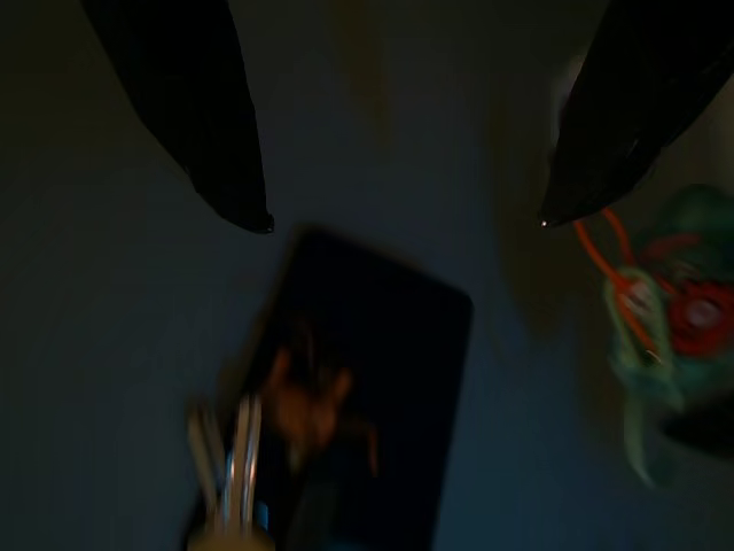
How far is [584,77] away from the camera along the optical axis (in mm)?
82

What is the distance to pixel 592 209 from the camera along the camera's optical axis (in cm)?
9.4

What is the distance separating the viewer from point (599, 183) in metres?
0.09

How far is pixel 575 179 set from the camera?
91 mm

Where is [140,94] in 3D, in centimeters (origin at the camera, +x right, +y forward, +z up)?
(-3.4, 6.9, 2.8)

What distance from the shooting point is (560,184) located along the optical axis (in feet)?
0.32

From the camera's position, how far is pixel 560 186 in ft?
0.32

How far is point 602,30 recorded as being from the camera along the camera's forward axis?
0.07 meters

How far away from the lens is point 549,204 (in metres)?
0.10

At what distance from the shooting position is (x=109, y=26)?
0.200 ft
